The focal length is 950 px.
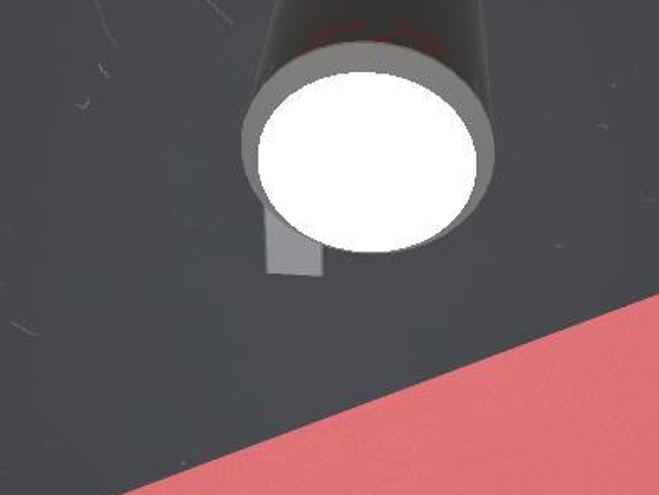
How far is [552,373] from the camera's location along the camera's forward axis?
55.40 inches

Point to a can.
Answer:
(376,59)

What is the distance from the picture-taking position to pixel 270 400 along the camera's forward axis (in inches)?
17.76

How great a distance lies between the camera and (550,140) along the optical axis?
34.5 centimetres

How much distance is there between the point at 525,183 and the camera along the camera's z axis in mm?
359

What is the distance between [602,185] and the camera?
14.02 inches

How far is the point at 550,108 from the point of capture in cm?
33.6

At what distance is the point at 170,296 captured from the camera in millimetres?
412
